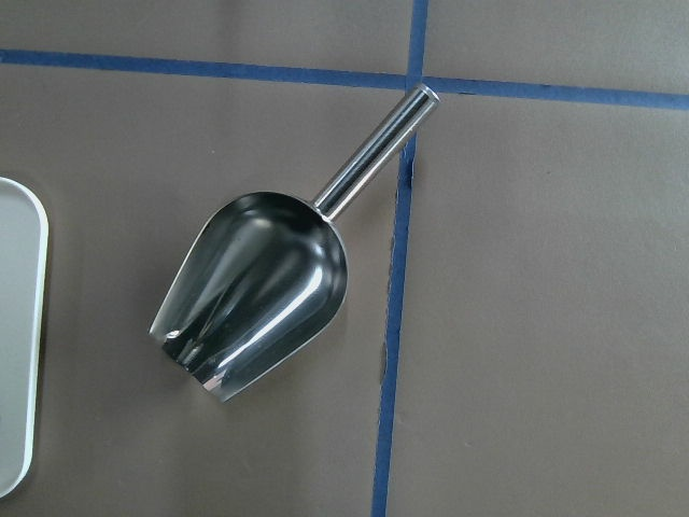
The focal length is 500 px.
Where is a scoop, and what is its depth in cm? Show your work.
Position in the image: (259, 284)
Edges: (178, 361), (437, 102)
Size in the image = sqrt((437 - 178)**2 + (361 - 102)**2) = 366 px
Real size ~ 23.4 cm
Depth = focal length * real size / size in the image = 500 * 23.4 / 366 = 32.0 cm
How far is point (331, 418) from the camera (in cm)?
34.3
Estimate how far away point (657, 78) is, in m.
0.334
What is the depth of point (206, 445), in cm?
34.6
